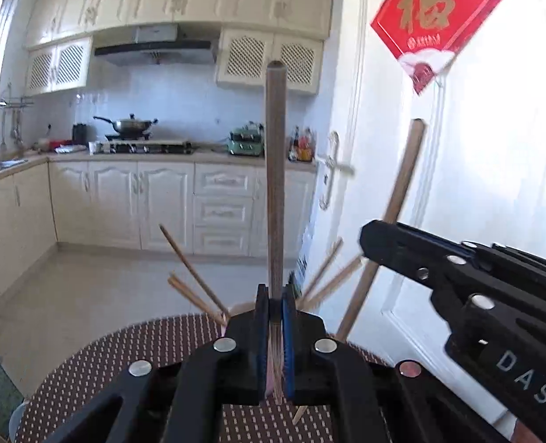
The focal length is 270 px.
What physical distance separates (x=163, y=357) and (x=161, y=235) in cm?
158.8

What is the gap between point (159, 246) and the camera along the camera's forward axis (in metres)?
1.817

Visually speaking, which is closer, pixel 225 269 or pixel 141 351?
pixel 141 351

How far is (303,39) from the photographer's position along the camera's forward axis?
1.649m

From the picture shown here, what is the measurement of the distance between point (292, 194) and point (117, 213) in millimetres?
1216

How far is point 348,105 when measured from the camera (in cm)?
70.8

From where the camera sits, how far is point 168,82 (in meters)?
1.849

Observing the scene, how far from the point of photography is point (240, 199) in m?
1.765

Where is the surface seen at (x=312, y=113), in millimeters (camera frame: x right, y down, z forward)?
(288, -796, 1889)

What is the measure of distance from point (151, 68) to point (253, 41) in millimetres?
845

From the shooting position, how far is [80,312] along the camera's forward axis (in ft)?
3.805

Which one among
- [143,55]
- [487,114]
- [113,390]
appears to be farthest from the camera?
[143,55]

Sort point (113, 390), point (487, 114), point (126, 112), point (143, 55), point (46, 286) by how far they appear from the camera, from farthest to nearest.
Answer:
point (126, 112), point (143, 55), point (46, 286), point (487, 114), point (113, 390)

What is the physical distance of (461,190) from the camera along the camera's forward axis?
0.379m

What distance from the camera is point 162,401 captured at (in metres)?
0.060

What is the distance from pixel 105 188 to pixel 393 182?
1.762 meters

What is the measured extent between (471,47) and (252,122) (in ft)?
6.222

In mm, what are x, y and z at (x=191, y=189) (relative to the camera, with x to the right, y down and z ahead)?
(-522, -204, 1700)

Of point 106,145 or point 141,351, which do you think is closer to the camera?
point 141,351

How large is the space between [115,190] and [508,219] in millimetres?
1954

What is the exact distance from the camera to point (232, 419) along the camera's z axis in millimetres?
259

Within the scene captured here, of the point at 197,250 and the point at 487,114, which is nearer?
the point at 487,114

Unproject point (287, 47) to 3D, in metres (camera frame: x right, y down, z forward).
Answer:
(0.098, -1.239, 1.663)
